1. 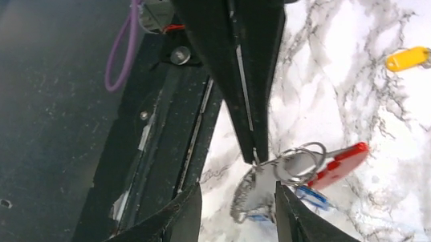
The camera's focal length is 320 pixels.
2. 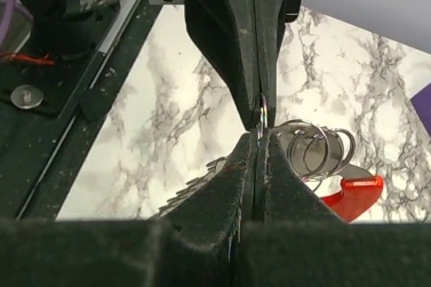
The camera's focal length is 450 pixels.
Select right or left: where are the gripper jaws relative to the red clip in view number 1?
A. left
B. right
A. left
